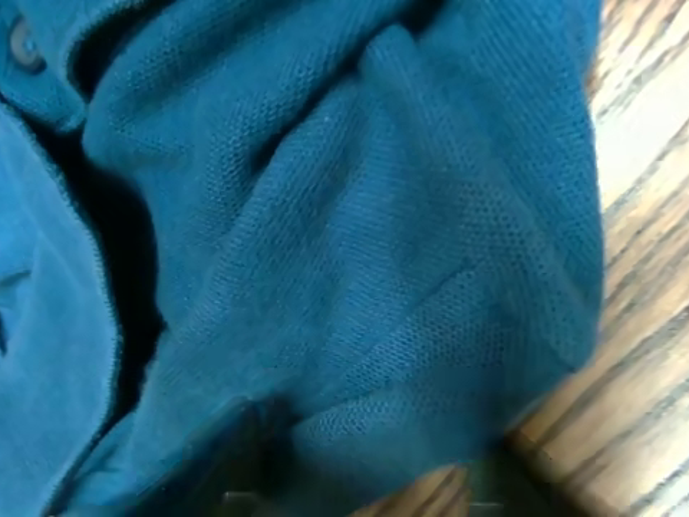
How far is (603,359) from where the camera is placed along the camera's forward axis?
0.291ft

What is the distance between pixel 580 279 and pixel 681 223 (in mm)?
26

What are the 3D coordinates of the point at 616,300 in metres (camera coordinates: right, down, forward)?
(0.053, 0.008, 0.087)

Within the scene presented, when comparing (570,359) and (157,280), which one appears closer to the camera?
(570,359)

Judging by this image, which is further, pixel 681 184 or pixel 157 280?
pixel 157 280

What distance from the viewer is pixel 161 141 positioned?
0.10 m

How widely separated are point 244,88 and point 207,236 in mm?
29

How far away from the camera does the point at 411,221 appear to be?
0.08 m

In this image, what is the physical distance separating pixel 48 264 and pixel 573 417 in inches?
5.27

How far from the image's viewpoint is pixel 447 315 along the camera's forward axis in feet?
0.26

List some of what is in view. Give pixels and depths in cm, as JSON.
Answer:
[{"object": "collar button", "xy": [23, 45], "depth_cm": 11.5}]

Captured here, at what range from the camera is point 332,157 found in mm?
85

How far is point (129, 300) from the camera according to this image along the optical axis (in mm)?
119

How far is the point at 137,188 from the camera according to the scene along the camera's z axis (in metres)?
0.11

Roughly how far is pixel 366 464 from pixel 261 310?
0.04 metres

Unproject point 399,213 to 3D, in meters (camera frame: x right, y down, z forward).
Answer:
(0.010, -0.008, 0.083)

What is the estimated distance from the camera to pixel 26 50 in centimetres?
11.4
